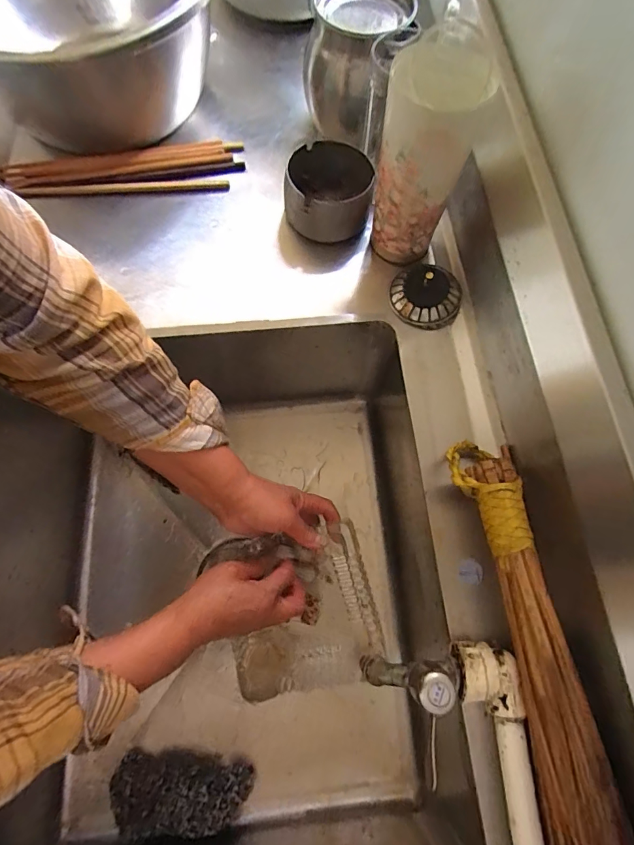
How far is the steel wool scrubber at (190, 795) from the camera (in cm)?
45.2
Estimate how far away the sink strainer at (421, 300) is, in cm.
44.7
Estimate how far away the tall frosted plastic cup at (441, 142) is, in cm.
39.6
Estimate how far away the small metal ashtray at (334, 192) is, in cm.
46.7
